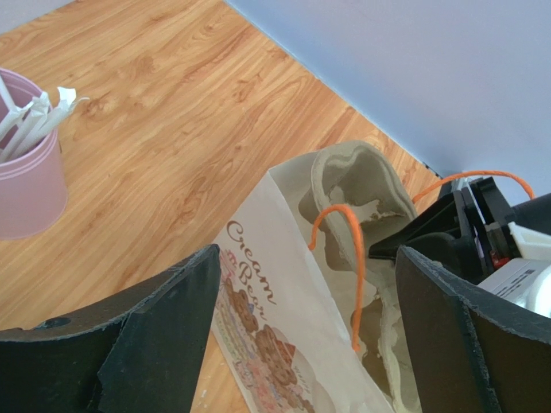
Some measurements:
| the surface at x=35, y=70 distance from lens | 53.1 cm. |
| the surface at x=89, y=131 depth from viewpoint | 52.3 cm. |
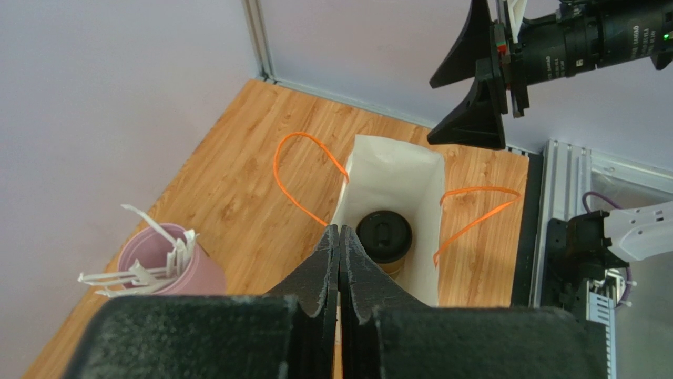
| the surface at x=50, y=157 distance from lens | 46.9 cm. |
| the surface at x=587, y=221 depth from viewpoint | 52.8 cm. |
